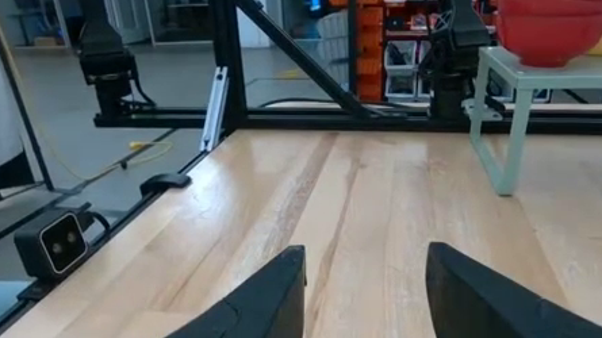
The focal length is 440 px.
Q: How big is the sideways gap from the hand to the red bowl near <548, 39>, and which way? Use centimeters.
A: right by 22.6 cm
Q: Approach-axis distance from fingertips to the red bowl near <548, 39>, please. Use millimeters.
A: approximately 378 mm
